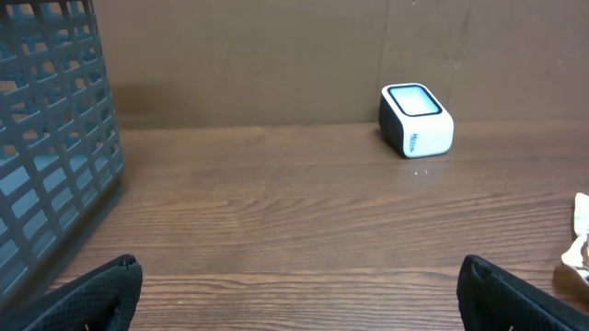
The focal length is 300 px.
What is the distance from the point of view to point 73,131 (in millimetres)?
303

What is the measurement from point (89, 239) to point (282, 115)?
1.348 ft

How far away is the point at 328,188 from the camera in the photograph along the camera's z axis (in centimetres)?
42.7

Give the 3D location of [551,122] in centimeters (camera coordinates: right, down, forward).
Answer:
(52.1, -8.9, 60.3)

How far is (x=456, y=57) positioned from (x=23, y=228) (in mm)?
678

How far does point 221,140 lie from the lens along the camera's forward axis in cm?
57.8

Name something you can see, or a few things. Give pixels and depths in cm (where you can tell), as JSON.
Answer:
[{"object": "brown cardboard wall", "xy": [275, 55], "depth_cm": 57.8}, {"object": "grey mesh basket", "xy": [51, 157]}, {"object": "white barcode scanner", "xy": [416, 119], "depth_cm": 47.6}]

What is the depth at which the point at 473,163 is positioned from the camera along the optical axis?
1.562 ft

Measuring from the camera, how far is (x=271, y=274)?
29.8cm

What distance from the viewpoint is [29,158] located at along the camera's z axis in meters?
0.248

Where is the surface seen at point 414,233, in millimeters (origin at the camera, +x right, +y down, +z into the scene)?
(137, 77, 344)

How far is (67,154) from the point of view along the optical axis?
0.295 metres

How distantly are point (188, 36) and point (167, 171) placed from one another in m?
0.271

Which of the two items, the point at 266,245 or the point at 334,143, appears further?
the point at 334,143

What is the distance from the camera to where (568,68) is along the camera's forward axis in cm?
57.3

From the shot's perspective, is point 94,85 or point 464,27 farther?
point 464,27

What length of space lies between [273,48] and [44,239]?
1.509ft

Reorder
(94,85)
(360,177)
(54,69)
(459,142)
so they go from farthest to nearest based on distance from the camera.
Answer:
(459,142) > (360,177) > (94,85) > (54,69)
